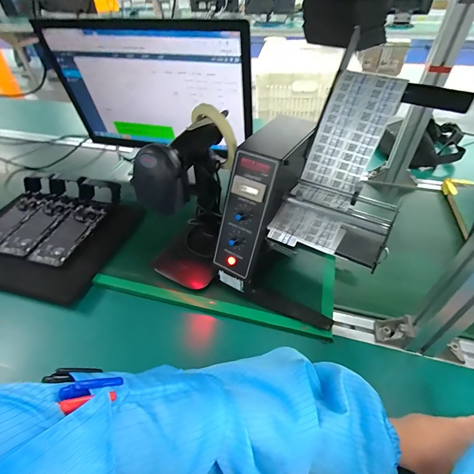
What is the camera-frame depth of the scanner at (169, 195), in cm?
45.7
